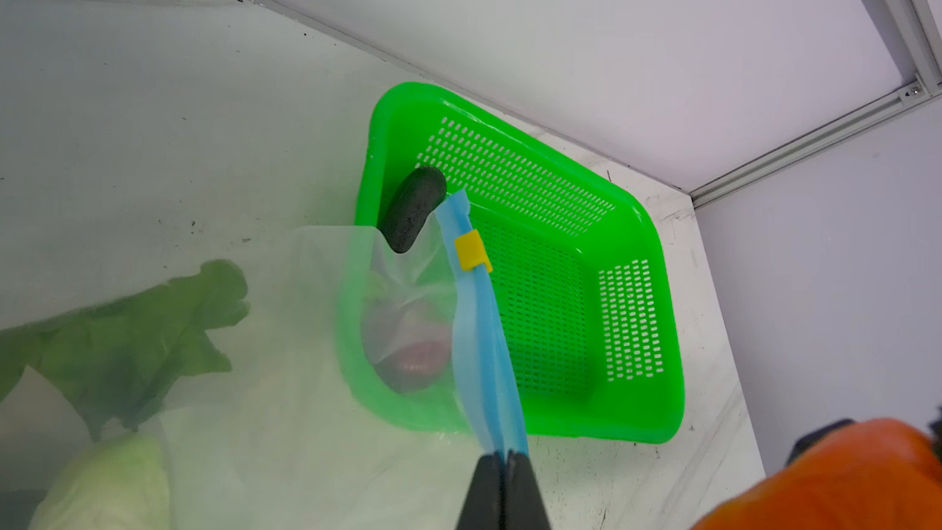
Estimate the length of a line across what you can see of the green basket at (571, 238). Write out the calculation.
Actual size ≈ 40.6 cm
Opposite edges: (394, 88), (677, 430)
Apparent size = √((677 - 394)² + (430 - 88)²) = 444 px
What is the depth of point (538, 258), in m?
0.517
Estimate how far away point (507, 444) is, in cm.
9.4
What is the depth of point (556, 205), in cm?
49.4
